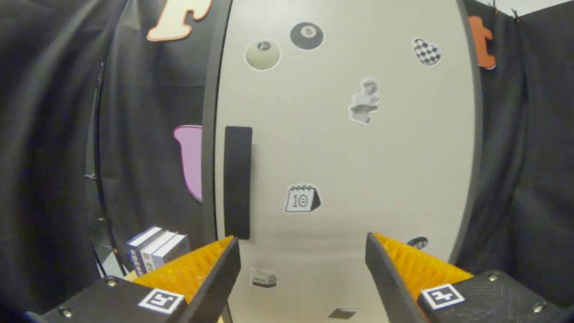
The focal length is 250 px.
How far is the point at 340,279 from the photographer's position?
1.012ft

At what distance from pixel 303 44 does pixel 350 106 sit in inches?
4.03

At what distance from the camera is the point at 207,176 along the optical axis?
27.8 centimetres

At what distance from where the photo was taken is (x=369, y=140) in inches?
10.91

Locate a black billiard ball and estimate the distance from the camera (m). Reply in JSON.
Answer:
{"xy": [306, 35], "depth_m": 0.257}

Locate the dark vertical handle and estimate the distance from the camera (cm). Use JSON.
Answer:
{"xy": [237, 183], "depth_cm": 27.5}

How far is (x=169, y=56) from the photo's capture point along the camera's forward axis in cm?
67.7

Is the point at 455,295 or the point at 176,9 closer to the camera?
the point at 455,295

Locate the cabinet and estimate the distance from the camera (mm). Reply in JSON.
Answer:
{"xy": [345, 148], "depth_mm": 279}

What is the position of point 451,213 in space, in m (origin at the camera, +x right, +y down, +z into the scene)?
(0.232, 0.091, 0.291)

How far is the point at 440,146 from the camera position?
0.907ft

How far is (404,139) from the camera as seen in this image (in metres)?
0.276

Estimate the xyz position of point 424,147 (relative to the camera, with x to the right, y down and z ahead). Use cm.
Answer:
(17.2, -1.8, 27.7)

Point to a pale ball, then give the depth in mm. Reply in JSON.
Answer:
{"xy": [262, 56], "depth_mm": 262}

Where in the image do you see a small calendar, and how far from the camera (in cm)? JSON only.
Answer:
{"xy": [302, 198], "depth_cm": 28.8}

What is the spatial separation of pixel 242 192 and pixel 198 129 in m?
0.517

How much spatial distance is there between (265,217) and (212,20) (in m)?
0.723

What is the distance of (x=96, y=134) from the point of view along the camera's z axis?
0.699m

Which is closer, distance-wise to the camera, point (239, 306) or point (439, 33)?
point (439, 33)

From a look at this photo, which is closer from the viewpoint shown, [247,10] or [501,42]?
[247,10]

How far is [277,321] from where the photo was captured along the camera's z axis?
32.4cm

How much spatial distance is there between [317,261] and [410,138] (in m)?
0.217
